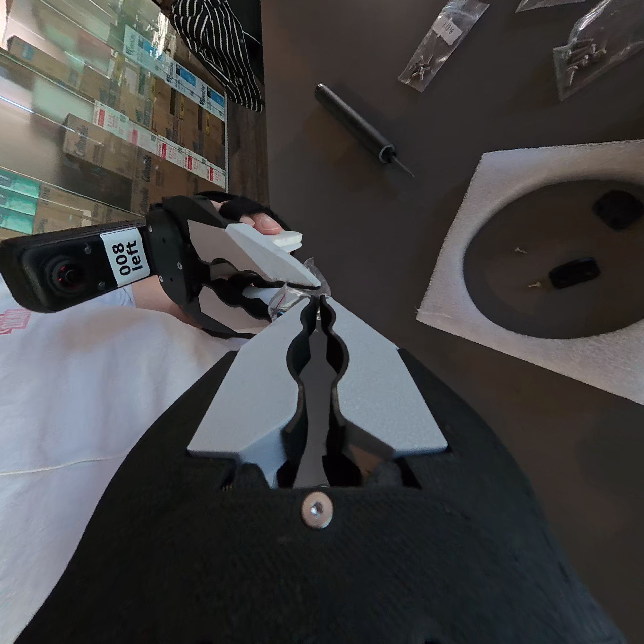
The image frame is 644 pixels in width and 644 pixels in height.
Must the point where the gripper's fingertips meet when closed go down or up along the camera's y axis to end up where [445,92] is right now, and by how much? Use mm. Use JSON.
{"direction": "up", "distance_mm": 167}

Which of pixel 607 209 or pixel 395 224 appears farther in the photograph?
pixel 395 224

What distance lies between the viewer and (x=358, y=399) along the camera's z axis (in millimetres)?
77

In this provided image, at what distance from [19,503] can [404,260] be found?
12.71 inches

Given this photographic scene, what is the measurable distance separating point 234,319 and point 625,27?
10.56 inches

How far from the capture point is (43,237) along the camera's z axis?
0.161 m

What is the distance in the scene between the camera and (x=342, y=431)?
0.071 meters

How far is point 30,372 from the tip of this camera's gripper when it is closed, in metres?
0.254

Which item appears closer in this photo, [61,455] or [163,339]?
[61,455]

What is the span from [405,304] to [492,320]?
0.061 metres

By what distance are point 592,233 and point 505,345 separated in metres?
0.073

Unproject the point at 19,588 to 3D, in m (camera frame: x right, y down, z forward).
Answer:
(-0.186, 0.165, 0.167)

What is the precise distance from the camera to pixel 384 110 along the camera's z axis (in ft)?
0.824

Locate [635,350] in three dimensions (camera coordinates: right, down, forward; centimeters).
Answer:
(14.0, 1.3, 12.1)

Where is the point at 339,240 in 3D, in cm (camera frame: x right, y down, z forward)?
(1.8, -8.1, 27.0)

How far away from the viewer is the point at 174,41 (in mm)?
2986

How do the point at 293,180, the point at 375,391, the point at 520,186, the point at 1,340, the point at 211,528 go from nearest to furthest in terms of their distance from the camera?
the point at 211,528 < the point at 375,391 < the point at 520,186 < the point at 1,340 < the point at 293,180

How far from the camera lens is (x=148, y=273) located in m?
0.226

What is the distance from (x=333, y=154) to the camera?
29.2 centimetres

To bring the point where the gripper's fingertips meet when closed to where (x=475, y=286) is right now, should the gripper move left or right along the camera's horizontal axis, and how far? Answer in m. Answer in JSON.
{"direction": "right", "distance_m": 0.104}

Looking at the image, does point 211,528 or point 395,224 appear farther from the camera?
point 395,224

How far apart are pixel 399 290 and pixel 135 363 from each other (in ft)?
0.828

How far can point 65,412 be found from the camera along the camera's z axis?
0.218 m

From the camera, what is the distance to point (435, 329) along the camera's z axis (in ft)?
0.635

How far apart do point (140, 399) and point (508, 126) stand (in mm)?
354

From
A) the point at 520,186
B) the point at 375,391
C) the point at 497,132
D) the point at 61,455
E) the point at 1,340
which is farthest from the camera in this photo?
the point at 1,340

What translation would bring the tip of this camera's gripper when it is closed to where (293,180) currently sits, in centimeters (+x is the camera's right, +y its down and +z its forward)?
(-3.4, -16.3, 18.4)
